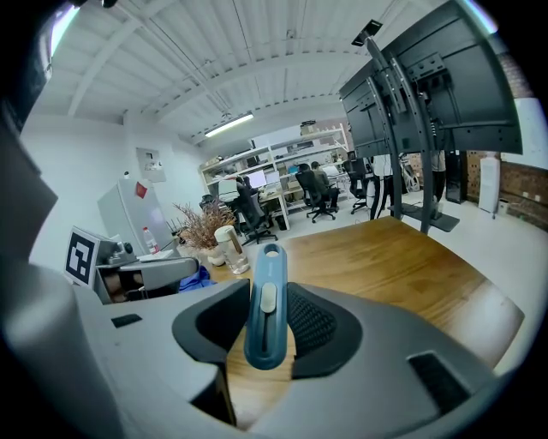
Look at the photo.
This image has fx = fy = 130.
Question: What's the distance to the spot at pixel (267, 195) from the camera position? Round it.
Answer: 213 centimeters

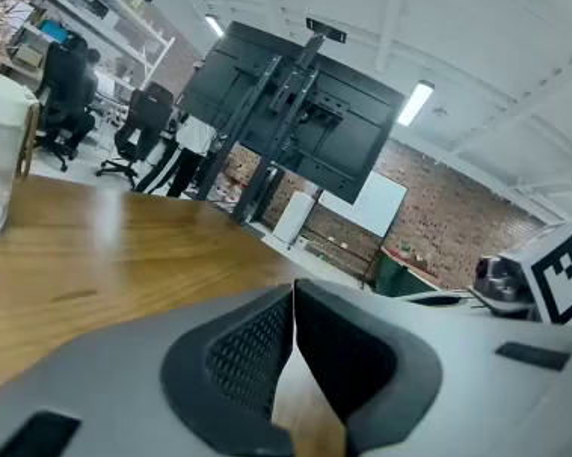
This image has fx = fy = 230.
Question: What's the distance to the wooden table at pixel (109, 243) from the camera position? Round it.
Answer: 29 centimeters

